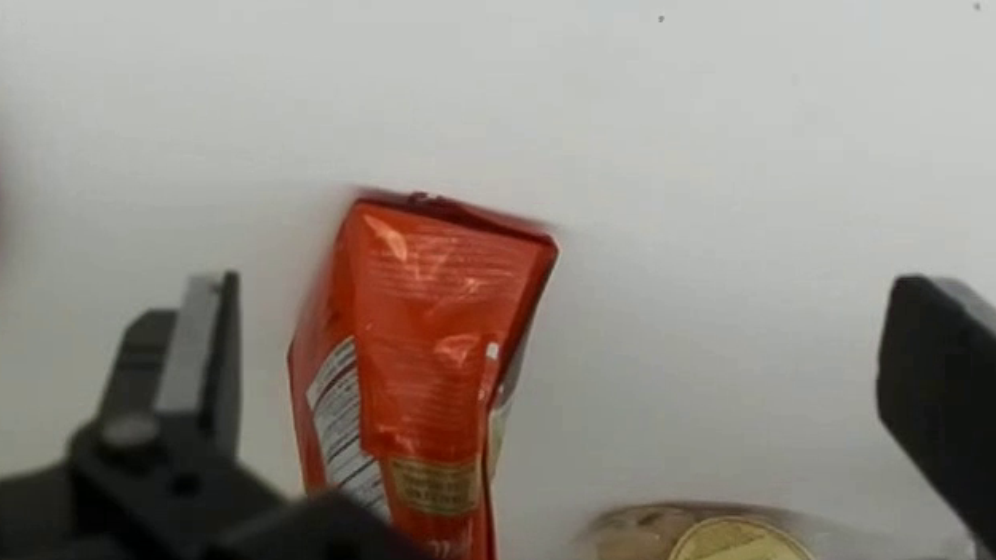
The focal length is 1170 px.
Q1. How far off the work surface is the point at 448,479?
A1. It's 0.090 meters up.

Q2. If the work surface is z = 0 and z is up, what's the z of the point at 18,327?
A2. It's 0.000 meters up.

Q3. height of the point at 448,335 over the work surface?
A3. It's 0.048 meters up.

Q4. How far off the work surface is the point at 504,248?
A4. It's 0.017 meters up.

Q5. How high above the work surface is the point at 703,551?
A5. It's 0.027 meters up.

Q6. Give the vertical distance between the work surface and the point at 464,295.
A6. It's 0.034 meters up.

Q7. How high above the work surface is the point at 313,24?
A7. Its height is 0.000 meters.

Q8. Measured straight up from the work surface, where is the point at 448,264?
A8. Its height is 0.024 meters.

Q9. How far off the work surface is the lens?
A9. It's 0.234 meters up.

